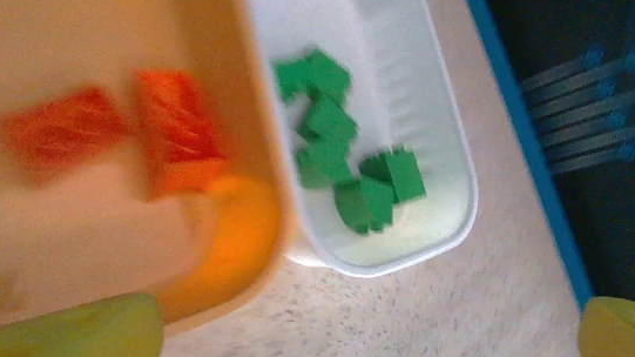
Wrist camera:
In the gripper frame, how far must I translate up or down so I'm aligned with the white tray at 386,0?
Up 1.2cm.

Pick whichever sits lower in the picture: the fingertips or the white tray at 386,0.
The fingertips.

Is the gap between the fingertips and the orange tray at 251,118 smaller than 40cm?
Yes.

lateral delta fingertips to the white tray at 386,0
Right 1.3cm.

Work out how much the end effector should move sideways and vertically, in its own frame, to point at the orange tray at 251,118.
Left 6.4cm; down 2.3cm.

